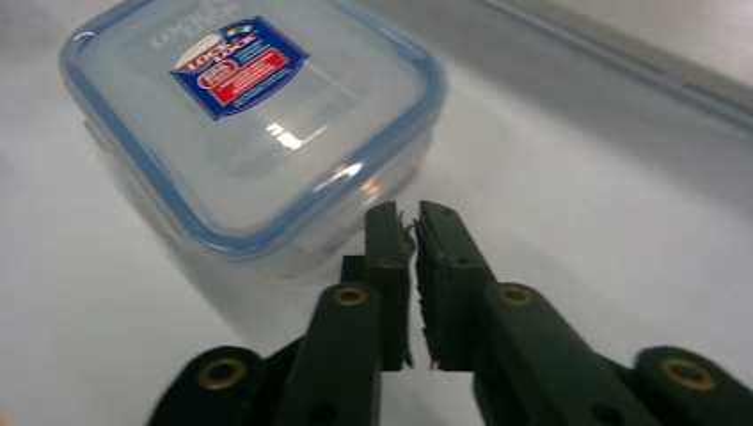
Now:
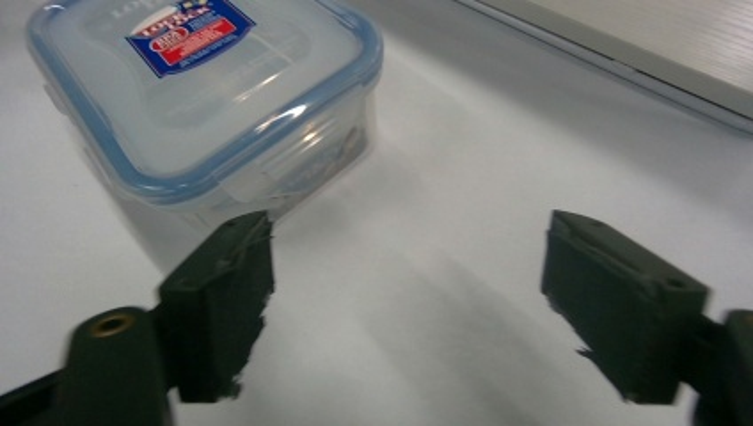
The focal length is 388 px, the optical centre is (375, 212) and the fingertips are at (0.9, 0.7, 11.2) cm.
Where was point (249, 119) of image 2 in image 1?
[317, 166]
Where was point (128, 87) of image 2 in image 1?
[182, 131]
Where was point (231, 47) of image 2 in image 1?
[287, 82]
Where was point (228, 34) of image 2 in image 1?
[281, 68]
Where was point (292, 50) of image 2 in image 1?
[352, 86]
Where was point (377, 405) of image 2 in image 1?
out of view
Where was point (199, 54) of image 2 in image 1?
[253, 91]
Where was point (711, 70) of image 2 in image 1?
out of view
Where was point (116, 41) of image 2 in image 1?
[160, 76]
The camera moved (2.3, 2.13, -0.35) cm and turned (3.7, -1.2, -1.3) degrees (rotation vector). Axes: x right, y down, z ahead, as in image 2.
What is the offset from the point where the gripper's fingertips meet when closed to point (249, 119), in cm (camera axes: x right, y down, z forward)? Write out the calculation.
In image 1: (317, 166)
Lens distortion: small
Without the rotation = (317, 166) rotated by (-3.7, 1.2, 1.3) degrees = (326, 190)
Shift in x = 326 - 249 = 77 px
Pixels from centre = 326 - 375 = -49 px
Depth = (focal length * move right - pixels from centre * move ahead) / shift = (388 * 2.3 - (-49) * (-0.35)) / 77 = (892.4 - 17.15) / 77 = 875.25 / 77 = 11.4 cm
Right of the camera = (x - centre x) * depth / focal length = (249 - 375) * 11.4 / 388 = -3.7 cm
Down from the camera = (y - centre y) * depth / focal length = (119 - 212) * 11.4 / 388 = -2.7 cm
Offset = (right, down, depth) - fingertips = (-3.7, -2.7, 11.4) - (0.9, 0.7, 11.2) = (-4.6, -3.4, 0.2) cm
Would closing now pinch that exact spot? no
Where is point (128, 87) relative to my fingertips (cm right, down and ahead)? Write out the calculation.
In image 1: (182, 131)
Lens distortion: small
Without the rotation = (182, 131) rotated by (-3.7, 1.2, 1.3) degrees = (196, 153)
Shift in x = 196 - 128 = 68 px
Pixels from centre = 196 - 375 = -179 px
Depth = (focal length * move right - pixels from centre * move ahead) / shift = (388 * 2.3 - (-179) * (-0.35)) / 68 = (892.4 - 62.65) / 68 = 829.75 / 68 = 12.2 cm
Right of the camera ~ -7.9 cm
Down from the camera ~ -4.0 cm
Offset = (right, down, depth) - fingertips = (-7.9, -4.0, 12.2) - (0.9, 0.7, 11.2) = (-8.8, -4.7, 1.0) cm
Would closing now pinch that exact spot? no
